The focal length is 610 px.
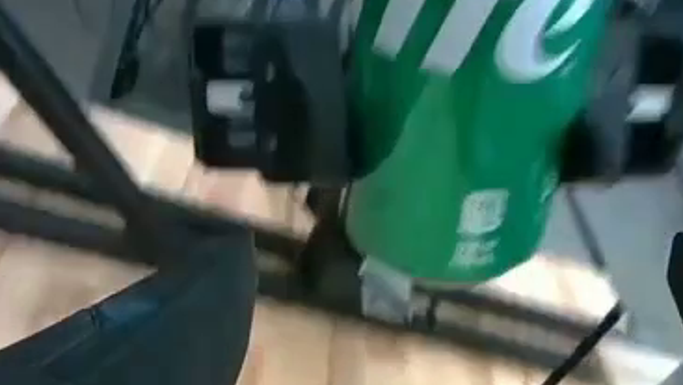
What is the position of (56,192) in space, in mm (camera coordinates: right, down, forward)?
(-230, -1, 528)

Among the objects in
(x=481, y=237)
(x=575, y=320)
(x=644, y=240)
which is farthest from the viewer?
(x=644, y=240)

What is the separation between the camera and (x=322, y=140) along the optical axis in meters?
0.159

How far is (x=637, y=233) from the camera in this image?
276.3cm

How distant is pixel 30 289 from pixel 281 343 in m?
0.185

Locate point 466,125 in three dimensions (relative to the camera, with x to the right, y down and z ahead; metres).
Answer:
(0.030, -0.016, 0.140)

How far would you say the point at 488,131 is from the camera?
14.1cm

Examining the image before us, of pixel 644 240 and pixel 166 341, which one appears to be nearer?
pixel 166 341

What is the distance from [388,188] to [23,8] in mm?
2318

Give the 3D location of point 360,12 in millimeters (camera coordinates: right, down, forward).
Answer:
(5, -44, 146)

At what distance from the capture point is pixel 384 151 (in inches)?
6.07

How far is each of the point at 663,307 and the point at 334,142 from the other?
8.460ft

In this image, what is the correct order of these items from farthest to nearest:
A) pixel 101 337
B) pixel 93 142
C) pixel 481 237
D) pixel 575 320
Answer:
pixel 575 320 → pixel 93 142 → pixel 481 237 → pixel 101 337

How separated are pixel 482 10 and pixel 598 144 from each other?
5.1 centimetres

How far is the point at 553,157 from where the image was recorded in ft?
0.497

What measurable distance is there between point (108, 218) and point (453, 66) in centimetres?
44.9

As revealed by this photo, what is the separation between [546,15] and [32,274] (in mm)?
450

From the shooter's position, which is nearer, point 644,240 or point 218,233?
point 218,233

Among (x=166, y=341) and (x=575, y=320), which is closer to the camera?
(x=166, y=341)

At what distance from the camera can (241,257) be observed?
0.097m

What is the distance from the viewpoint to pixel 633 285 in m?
2.358

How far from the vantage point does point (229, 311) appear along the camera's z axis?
0.313 ft

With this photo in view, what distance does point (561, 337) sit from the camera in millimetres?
637
